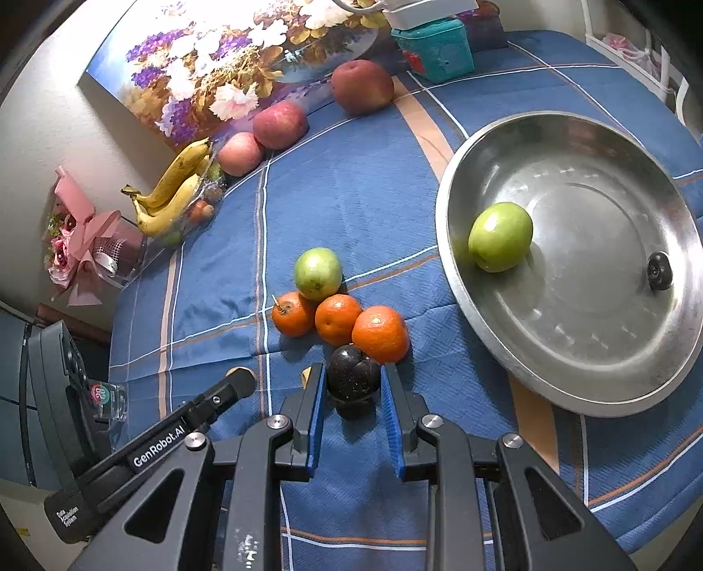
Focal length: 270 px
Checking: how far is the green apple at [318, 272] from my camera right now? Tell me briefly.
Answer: Approximately 0.191 m.
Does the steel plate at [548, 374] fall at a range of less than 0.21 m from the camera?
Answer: yes
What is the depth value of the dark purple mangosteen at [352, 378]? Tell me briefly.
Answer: Roughly 0.117 m.
